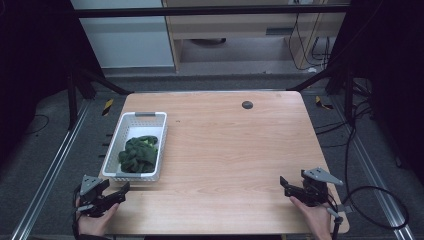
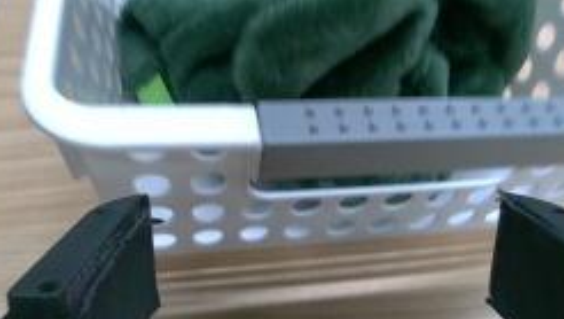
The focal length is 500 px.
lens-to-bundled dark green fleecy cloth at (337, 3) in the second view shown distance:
5.0 inches
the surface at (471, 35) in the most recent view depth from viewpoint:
6.8 inches
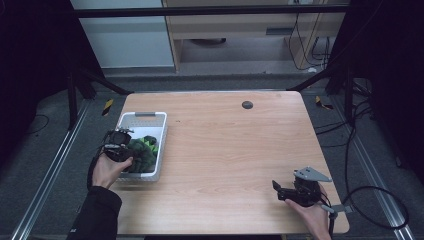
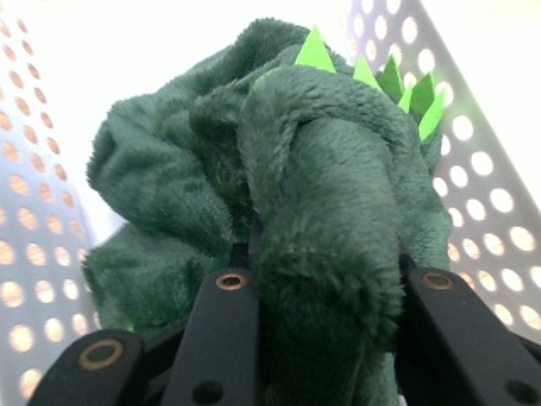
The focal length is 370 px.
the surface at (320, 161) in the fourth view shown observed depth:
3.0 inches
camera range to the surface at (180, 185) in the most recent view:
5.0 inches
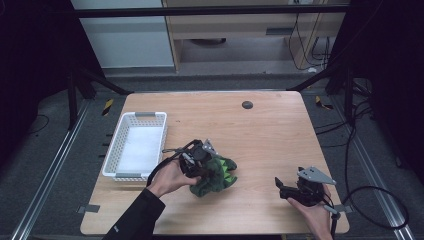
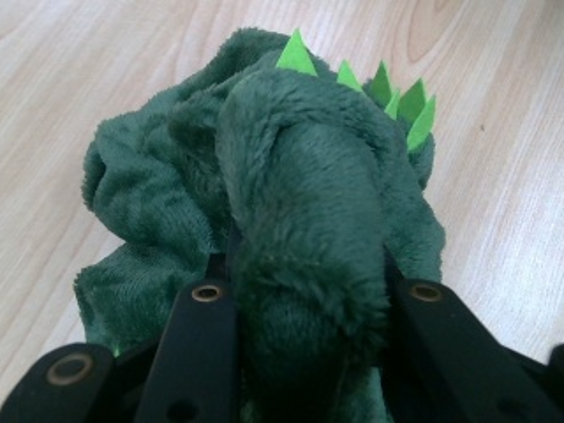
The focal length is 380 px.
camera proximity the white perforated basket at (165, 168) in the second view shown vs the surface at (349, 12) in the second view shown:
the white perforated basket at (165, 168) in the second view shown
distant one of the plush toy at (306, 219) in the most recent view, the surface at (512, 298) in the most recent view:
the surface at (512, 298) in the most recent view
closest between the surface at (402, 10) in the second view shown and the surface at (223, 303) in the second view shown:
the surface at (402, 10) in the second view shown
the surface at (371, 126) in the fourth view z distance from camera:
3.3 inches
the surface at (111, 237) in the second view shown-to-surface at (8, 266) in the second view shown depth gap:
3.0 inches
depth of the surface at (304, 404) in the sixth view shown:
2.9 inches
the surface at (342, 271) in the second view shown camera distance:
6.6 inches
